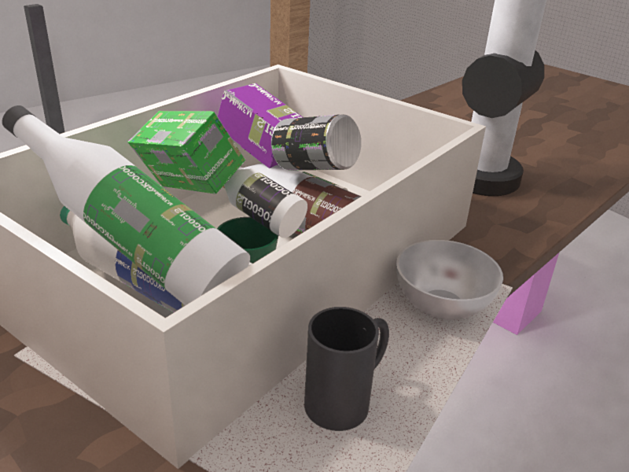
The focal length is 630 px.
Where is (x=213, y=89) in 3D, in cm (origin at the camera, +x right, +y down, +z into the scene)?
(-16.0, -23.2, 99.7)

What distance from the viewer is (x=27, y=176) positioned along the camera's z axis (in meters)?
0.795

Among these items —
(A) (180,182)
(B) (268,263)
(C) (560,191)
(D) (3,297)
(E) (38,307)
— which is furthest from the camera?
(C) (560,191)

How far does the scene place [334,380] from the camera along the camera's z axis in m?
0.607

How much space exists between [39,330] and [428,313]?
450 mm

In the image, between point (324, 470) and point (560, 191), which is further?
point (560, 191)

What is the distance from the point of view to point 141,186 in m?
0.608

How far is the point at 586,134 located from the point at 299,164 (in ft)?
2.570

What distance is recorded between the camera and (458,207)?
950 mm

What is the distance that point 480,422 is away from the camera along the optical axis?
188.4cm

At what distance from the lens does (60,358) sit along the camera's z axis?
0.678m

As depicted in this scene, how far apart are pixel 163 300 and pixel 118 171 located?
0.156 metres

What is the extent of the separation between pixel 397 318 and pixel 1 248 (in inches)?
18.25

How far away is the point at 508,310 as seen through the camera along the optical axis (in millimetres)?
2210

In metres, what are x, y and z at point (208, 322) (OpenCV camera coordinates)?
(-0.093, 0.076, 0.553)

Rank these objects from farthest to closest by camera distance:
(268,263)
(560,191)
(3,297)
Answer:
(560,191) > (3,297) > (268,263)

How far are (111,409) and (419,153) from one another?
595mm

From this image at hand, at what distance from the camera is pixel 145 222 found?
1.929 feet

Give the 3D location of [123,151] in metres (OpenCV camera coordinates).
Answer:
(-0.272, -0.121, 0.901)

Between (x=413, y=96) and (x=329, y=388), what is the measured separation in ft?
3.430

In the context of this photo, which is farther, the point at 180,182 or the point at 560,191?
the point at 560,191

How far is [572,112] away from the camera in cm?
146.9

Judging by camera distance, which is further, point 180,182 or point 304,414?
point 180,182
